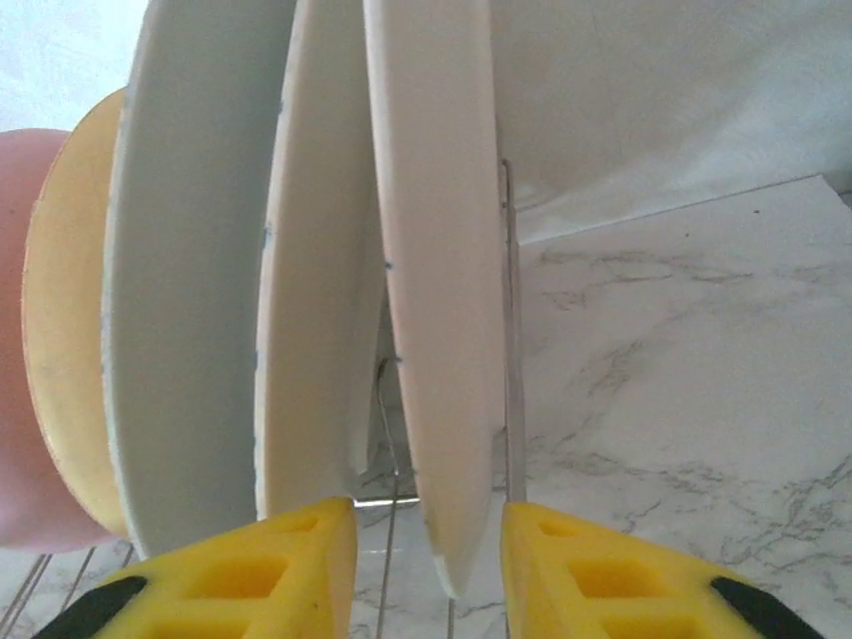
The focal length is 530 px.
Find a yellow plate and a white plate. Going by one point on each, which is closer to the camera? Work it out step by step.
Yellow plate: pixel (63, 269), depth ≈ 14.9 cm
White plate: pixel (196, 132), depth ≈ 8.8 cm
Compare the depths: 8.8 < 14.9
Closer to the camera: white plate
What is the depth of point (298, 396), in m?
0.087
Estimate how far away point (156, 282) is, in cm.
8.9
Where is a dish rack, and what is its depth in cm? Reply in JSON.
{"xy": [36, 575], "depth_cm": 32.4}
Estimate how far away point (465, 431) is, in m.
0.091
